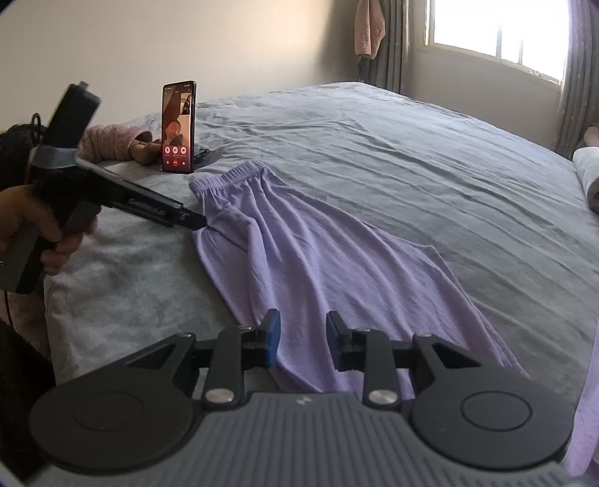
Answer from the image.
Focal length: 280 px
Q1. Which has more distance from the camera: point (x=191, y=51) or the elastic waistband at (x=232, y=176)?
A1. Point (x=191, y=51).

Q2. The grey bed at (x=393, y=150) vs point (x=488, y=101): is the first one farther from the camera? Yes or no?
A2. No.

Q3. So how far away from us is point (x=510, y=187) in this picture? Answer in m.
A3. 0.412 m.

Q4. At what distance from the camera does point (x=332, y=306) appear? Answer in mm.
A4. 196 mm.

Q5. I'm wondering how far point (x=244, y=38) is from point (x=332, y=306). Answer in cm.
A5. 193.7 cm.

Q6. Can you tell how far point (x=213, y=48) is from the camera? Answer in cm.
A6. 134.8 cm.

